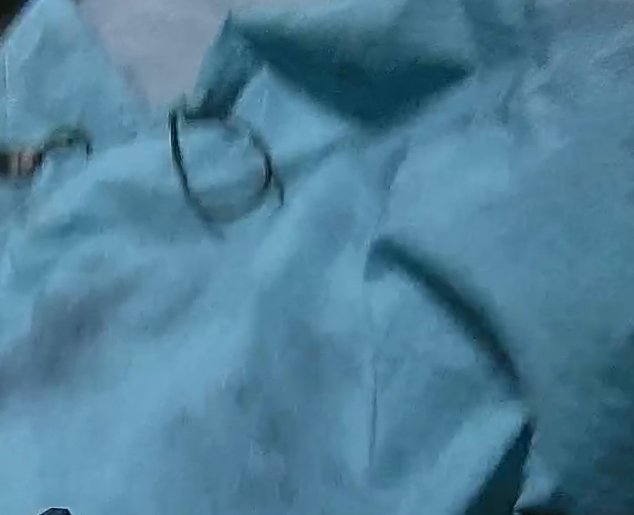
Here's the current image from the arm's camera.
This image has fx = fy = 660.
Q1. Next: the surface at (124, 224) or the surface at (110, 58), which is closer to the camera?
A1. the surface at (124, 224)

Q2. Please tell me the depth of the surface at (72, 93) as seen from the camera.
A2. around 18 inches

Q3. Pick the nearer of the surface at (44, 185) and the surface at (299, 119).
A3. the surface at (299, 119)

